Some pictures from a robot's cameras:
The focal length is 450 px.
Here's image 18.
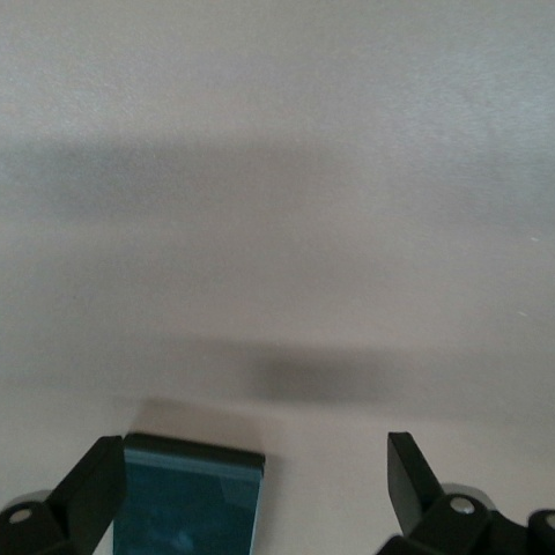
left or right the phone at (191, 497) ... Left.
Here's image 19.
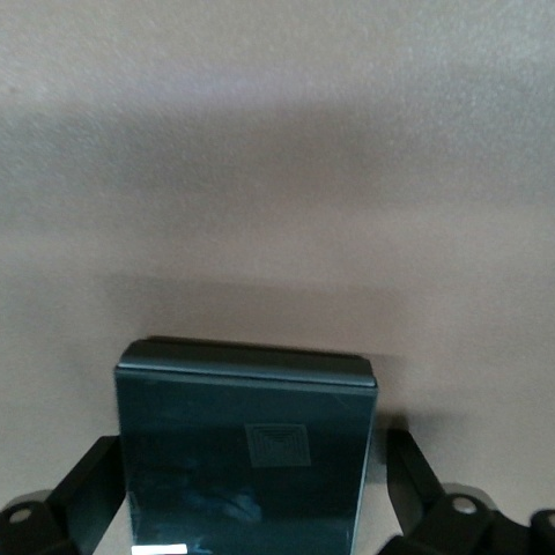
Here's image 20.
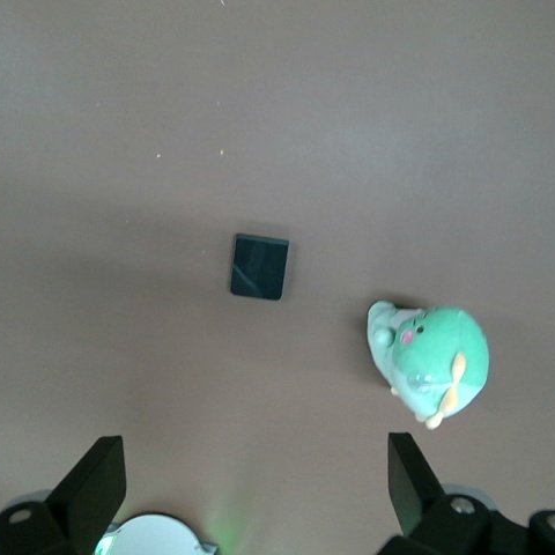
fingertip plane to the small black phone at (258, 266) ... 18 inches.
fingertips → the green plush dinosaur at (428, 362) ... 13 inches.
